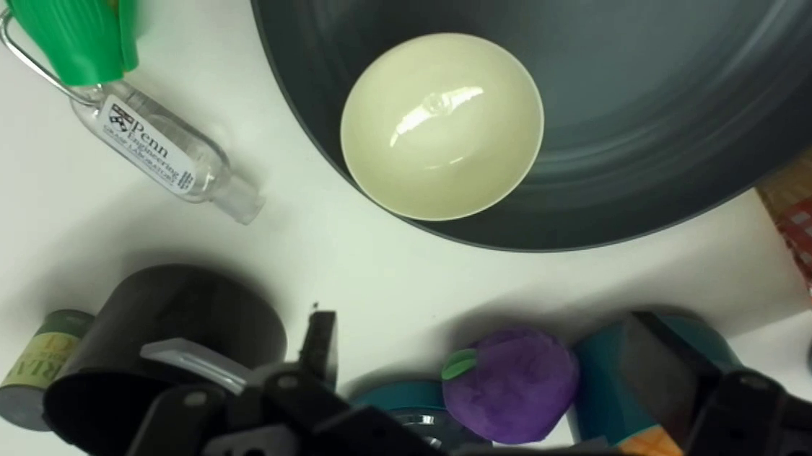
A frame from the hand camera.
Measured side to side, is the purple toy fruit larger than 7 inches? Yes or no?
no

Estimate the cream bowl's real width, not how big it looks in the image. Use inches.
3.2 inches

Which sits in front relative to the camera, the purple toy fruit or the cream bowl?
the cream bowl

